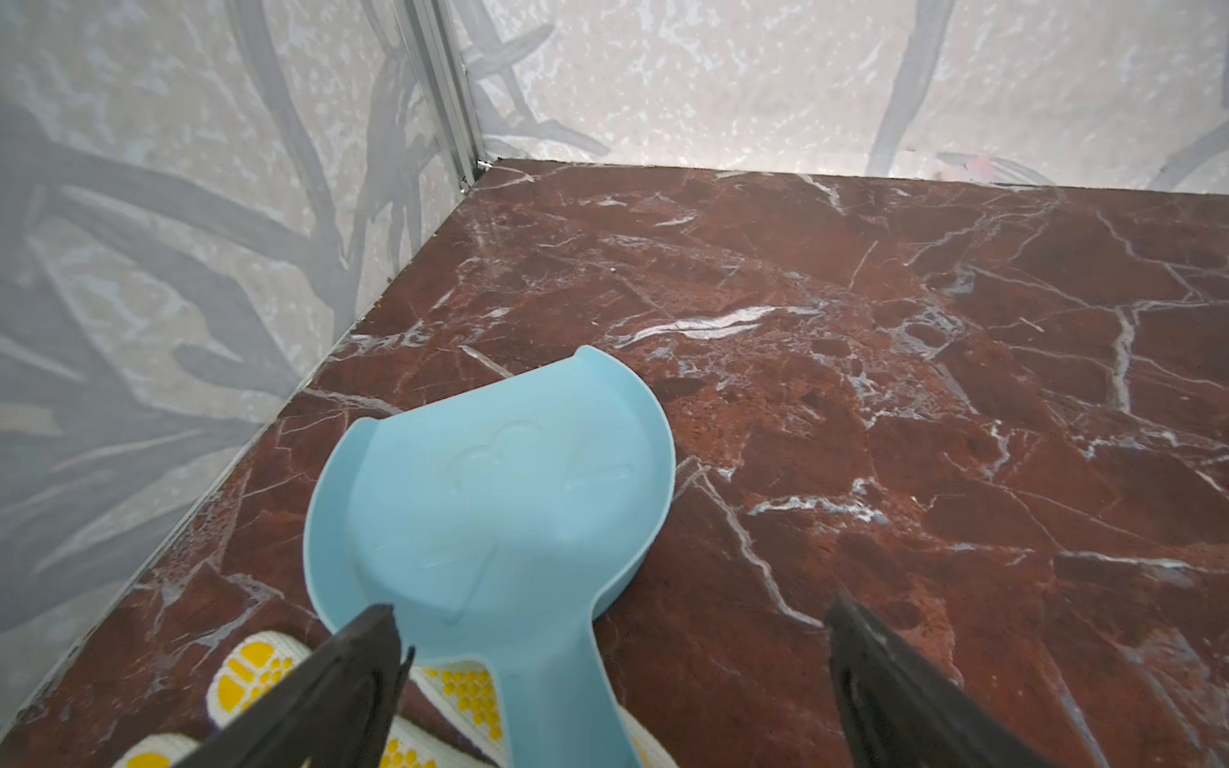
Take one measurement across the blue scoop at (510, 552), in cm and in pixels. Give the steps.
Actual size ≈ 12.6 cm
Opposite edges: (305, 527), (638, 568)
Size in pixels = √((638 - 305)² + (568 - 527)²) = 336 px
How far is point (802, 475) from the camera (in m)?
0.19
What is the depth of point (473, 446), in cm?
20.4
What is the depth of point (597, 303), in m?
0.27
